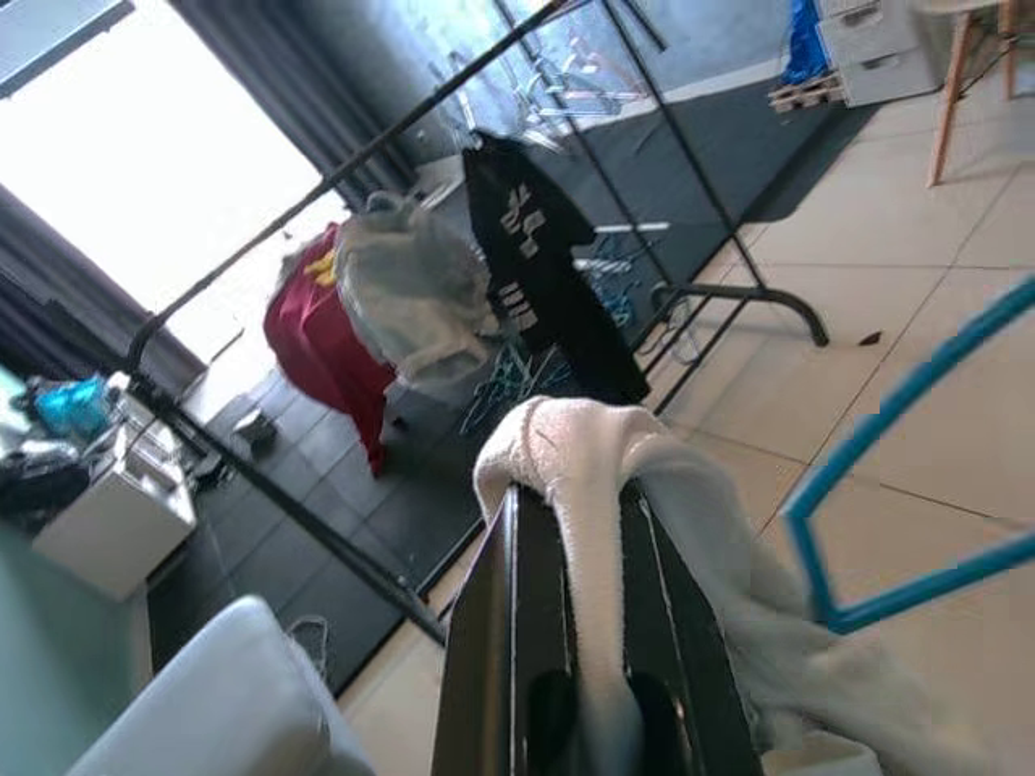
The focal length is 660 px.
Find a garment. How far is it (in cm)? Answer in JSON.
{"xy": [411, 278], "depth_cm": 101.0}
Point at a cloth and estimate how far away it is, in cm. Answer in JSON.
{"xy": [573, 448], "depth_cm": 9.1}
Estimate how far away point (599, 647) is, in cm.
6.9
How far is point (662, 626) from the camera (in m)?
0.07
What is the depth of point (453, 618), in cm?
8.0
